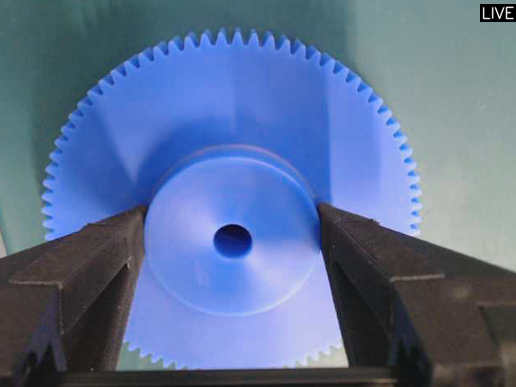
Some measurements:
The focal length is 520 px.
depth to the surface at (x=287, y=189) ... 16.1 centimetres
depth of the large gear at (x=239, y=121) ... 16.2 centimetres
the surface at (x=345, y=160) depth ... 16.8 centimetres
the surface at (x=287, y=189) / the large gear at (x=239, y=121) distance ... 2.6 centimetres
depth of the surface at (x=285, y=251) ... 16.9 centimetres
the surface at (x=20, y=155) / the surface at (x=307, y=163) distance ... 9.8 centimetres
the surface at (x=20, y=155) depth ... 17.8 centimetres
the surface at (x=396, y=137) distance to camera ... 16.7 centimetres
